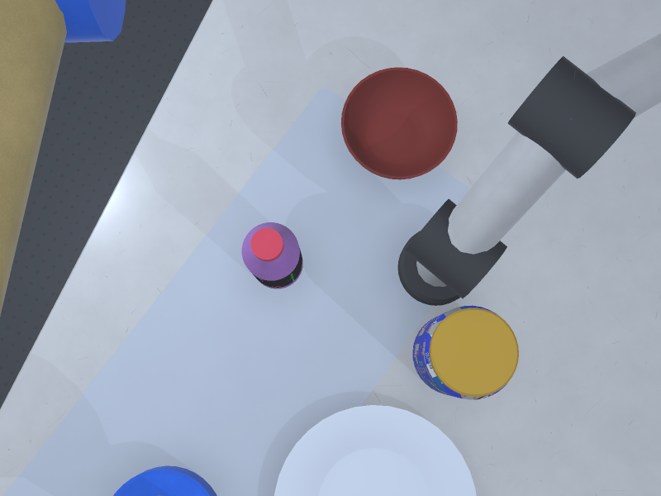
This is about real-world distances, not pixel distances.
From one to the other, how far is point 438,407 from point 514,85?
14.71 inches

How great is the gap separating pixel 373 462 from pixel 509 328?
0.727 feet

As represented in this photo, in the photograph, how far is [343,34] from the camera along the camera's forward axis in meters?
0.875

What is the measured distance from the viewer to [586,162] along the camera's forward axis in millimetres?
550

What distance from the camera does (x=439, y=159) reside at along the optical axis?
80.7 cm

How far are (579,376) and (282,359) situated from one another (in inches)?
12.67

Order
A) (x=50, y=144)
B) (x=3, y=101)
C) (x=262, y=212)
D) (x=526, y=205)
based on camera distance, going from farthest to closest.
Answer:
(x=50, y=144) → (x=262, y=212) → (x=526, y=205) → (x=3, y=101)

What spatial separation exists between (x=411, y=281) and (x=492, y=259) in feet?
0.491

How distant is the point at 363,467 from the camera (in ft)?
2.608

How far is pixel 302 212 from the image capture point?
0.842m

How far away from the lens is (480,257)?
0.658 m

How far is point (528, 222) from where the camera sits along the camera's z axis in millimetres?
840

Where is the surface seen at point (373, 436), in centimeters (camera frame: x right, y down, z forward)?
(4.5, 19.9, 79.5)

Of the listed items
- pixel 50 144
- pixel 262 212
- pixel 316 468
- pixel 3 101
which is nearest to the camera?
pixel 3 101

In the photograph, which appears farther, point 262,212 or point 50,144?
point 50,144

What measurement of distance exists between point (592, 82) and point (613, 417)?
16.12 inches

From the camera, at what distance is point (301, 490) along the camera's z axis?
785 millimetres

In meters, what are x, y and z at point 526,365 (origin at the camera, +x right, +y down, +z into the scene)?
(0.212, 0.127, 0.815)

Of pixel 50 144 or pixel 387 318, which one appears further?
pixel 50 144

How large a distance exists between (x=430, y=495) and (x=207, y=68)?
21.03 inches

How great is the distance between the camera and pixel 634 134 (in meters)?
0.855

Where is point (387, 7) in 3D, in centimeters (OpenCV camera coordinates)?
(6.7, -28.0, 88.0)
